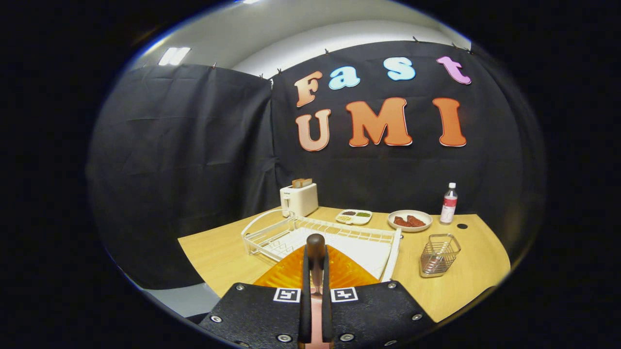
Question: How much distance separates the camera from point 293,266?
Answer: ~3.6 inches

Question: Where along the depth axis is point 193,190, counting from the camera?
Answer: ~30.1 inches

Question: For this image, determine the depth of point 328,192.
Answer: ~37.5 inches

Question: How far is point 361,125 from point 229,212?
Answer: ~40.3 inches

Question: So which is further, point 229,212 or point 411,278?
Answer: point 229,212

